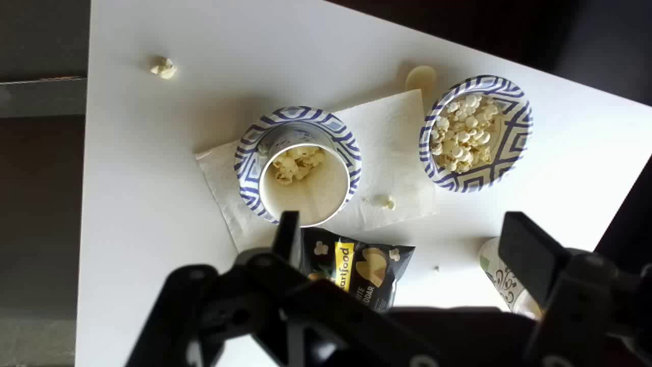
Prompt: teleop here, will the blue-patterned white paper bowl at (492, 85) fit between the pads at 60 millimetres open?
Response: no

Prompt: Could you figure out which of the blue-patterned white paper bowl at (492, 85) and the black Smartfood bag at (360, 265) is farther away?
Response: the black Smartfood bag

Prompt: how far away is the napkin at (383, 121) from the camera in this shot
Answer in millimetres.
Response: roughly 470 millimetres

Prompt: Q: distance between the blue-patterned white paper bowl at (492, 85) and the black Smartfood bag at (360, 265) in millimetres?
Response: roughly 283 millimetres

